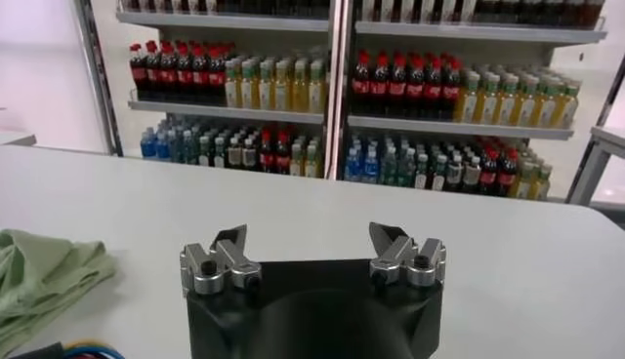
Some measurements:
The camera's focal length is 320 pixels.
Assess if point (453, 41) is at a larger distance from the camera than point (146, 175).
=> Yes
Assess if point (533, 212) is at a larger distance from the camera than point (233, 143).
=> No
Is point (354, 49) in excess of 0.8 m from the lens?
=> Yes
If I'm looking through this camera, how far away is point (408, 116)?
=> Around 1.32 m.
Looking at this photo, what's the depth of point (404, 121)?
=> Somewhere near 1.30 m.
Point (146, 175) and point (354, 49): distance?
=> Best guess: 0.94 m.
